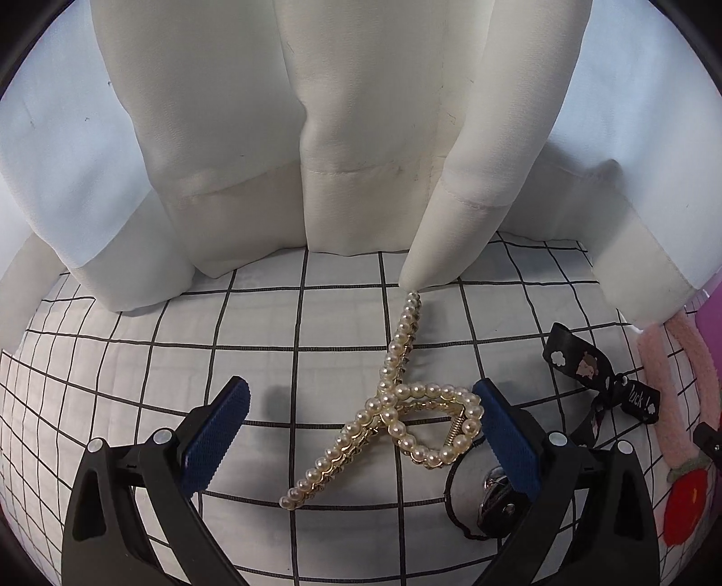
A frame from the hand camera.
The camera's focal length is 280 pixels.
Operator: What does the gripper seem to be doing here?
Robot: It seems to be reaching for the pearl-covered accessory to pick it up.
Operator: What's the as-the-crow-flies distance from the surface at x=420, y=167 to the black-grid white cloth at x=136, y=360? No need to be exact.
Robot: 20 cm.
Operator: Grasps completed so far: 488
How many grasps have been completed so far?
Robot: 488 grasps
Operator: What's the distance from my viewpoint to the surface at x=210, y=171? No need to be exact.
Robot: 10 cm.
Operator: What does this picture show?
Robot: A gripper with two dark jaws and blue pads is over a white cloth with black grid lines, where a pearl-covered accessory, a black ribbon bow and other small items lie in front of a pale curtain.
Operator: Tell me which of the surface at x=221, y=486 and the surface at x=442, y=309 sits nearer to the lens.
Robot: The surface at x=221, y=486.
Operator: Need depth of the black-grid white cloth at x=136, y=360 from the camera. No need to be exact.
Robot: 13 cm.
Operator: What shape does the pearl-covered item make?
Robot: It has a closed rounded loop with two straight arms sticking out in a line.
